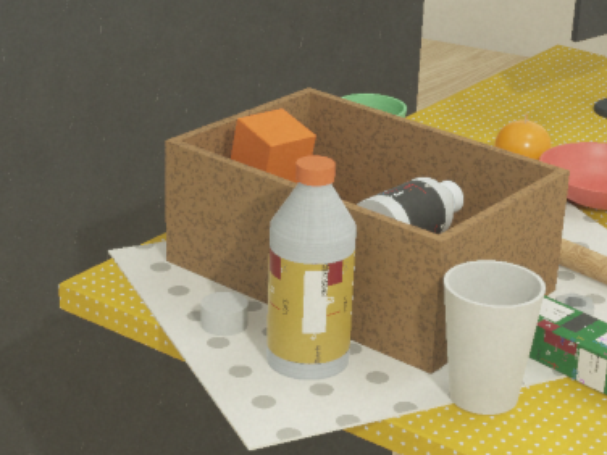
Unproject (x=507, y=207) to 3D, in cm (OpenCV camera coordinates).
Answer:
(17.0, -1.7, 118.0)

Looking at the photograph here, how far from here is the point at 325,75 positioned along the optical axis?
6.428 ft

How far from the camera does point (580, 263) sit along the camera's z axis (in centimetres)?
131.9

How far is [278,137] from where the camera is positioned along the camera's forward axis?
4.169ft

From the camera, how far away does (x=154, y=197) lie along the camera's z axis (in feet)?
5.70

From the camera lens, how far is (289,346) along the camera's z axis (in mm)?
1140

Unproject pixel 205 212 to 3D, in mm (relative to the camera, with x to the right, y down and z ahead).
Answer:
(-86, -14, 1277)

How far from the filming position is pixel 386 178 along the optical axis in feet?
4.53

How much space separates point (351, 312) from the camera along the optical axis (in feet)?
3.78

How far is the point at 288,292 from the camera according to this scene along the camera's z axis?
3.679 ft

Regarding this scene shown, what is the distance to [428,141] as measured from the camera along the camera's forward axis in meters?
1.33
